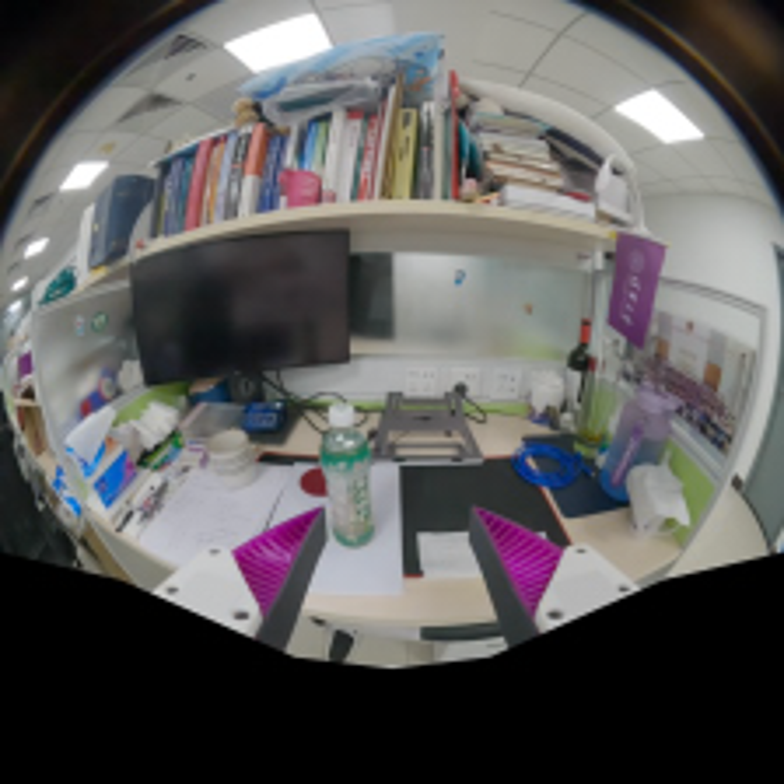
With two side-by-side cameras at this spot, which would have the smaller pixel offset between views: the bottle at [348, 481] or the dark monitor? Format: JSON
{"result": "the dark monitor"}
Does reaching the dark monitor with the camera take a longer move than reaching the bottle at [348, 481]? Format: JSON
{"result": "yes"}
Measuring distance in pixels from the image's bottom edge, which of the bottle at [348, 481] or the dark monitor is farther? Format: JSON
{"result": "the dark monitor"}
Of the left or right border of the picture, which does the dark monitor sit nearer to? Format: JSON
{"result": "left"}
